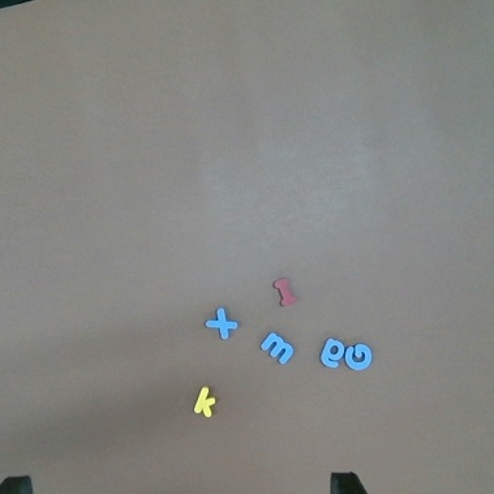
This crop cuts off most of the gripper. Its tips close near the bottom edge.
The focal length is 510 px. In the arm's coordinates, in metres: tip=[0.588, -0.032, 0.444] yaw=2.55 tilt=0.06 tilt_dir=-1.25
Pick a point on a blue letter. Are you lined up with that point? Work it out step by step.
Blue letter: pixel (273, 344)
Where the gripper would land: (221, 318)
Gap right in the picture ≈ 0.061 m
Gap up in the picture ≈ -0.031 m
Picture right, in the arm's axes = (cos(yaw), sin(yaw)) = (cos(2.55), sin(2.55)) = (-0.830, 0.558)
Picture up, in the arm's axes = (-sin(yaw), cos(yaw)) = (-0.558, -0.830)
Move = gap right × picture right + gap up × picture up = 0.061 × (-0.830, 0.558) + (-0.031) × (-0.558, -0.830) = (-0.033, 0.060) m
Goal = tip + move = (0.588, -0.032) + (-0.033, 0.060) = (0.555, 0.028) m
Length of the move = √((-0.033)² + 0.060²) = 0.068 m
Lined up (within 0.02 m)? 0.068 ≥ 0.02, so no
